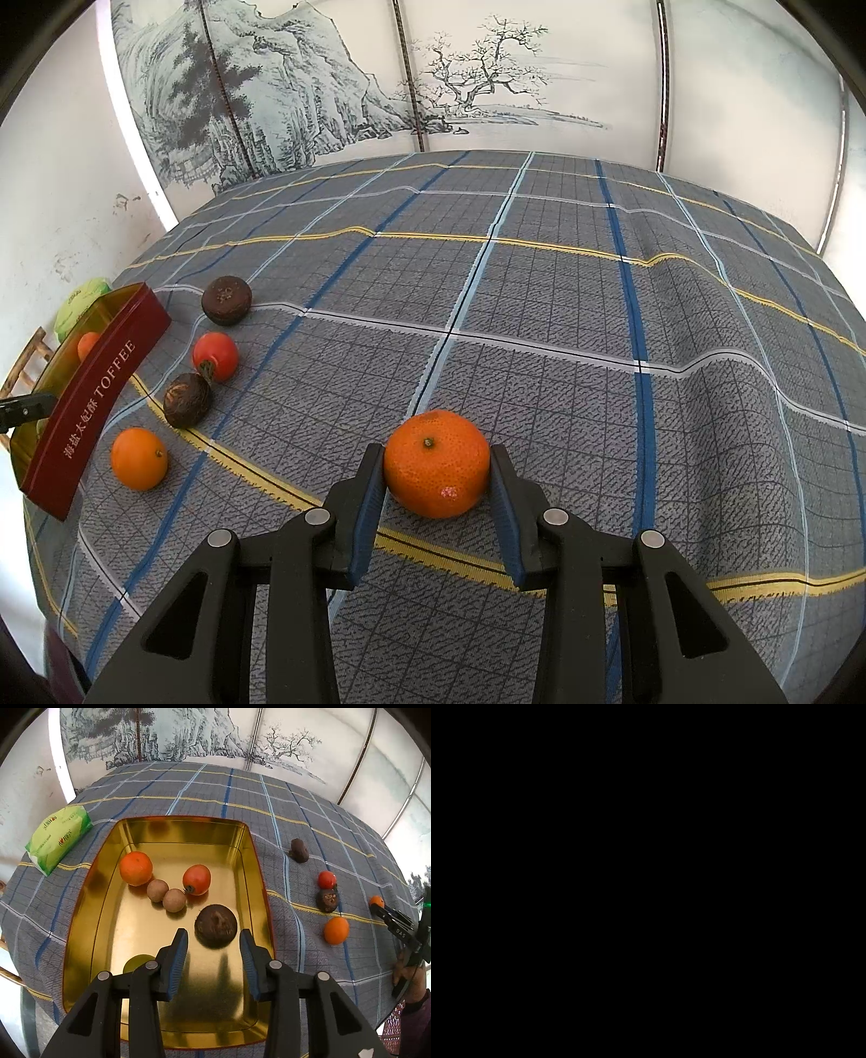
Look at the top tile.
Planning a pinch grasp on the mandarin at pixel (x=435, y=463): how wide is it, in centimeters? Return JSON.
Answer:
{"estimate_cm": 3.6}
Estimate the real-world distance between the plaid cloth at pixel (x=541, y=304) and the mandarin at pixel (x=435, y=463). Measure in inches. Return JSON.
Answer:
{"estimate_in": 5.0}
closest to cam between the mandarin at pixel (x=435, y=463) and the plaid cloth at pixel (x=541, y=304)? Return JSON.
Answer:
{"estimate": "mandarin"}
